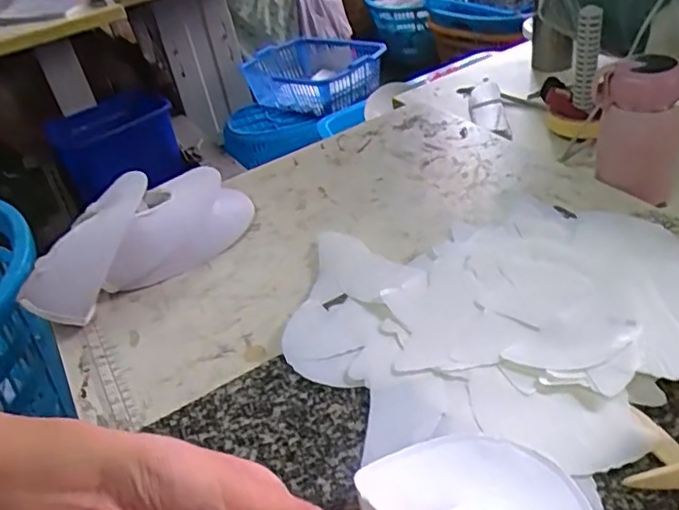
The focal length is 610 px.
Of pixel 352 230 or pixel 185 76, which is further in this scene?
pixel 185 76

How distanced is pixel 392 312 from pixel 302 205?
22.1 centimetres

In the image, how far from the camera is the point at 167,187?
2.044 feet

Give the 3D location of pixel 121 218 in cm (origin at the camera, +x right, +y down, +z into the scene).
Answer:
(-20.2, -3.3, 56.5)

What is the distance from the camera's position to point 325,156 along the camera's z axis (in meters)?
0.74

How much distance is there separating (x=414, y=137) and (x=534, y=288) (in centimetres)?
33.1

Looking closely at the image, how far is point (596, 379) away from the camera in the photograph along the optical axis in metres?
0.39

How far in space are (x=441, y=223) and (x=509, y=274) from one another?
125mm

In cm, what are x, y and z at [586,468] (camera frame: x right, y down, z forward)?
(14.4, 12.5, 35.8)

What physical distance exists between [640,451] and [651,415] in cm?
3.6

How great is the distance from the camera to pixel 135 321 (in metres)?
0.57

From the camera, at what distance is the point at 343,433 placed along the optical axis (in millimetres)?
411

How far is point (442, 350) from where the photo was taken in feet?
1.44

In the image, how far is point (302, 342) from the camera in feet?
1.58

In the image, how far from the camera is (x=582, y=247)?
19.70 inches

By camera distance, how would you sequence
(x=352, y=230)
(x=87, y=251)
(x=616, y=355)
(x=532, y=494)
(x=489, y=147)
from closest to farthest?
(x=532, y=494), (x=616, y=355), (x=87, y=251), (x=352, y=230), (x=489, y=147)

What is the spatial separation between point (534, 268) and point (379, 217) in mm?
190

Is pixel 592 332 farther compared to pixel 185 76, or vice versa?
pixel 185 76

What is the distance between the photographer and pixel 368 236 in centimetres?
61.6

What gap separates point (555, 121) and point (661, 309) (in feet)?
1.30

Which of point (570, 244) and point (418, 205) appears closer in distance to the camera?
point (570, 244)

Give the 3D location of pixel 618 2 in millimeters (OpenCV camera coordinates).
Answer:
(310, -280, 681)

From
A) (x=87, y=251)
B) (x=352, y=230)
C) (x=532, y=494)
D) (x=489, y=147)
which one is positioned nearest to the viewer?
(x=532, y=494)
